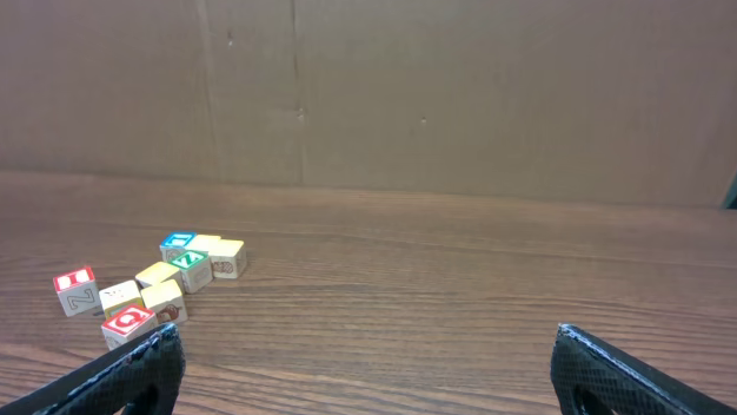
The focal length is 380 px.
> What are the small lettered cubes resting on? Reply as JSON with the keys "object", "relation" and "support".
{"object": "lettered cubes", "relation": "on", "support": "wooden tabletop"}
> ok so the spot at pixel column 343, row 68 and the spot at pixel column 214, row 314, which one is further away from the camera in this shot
The spot at pixel column 343, row 68.
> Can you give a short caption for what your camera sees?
Alphabet blocks clustered at the left
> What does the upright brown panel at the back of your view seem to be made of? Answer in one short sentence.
It seems to be made of cardboard.
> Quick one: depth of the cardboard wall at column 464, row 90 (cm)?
Roughly 56.1 centimeters.
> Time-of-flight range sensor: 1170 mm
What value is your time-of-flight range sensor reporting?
1170 mm
